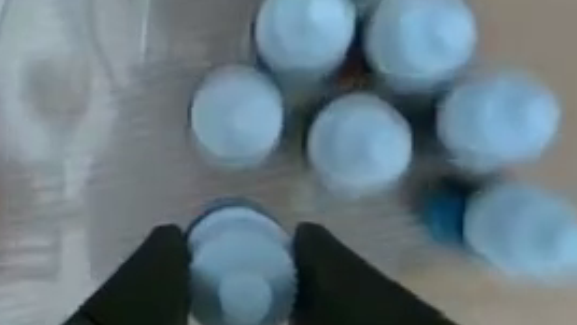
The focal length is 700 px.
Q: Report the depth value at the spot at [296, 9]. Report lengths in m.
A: 0.15 m
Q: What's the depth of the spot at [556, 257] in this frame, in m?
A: 0.15 m
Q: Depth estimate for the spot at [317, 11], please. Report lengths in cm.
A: 15 cm
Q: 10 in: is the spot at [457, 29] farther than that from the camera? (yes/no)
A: No
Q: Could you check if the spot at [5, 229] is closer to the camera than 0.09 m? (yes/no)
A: No
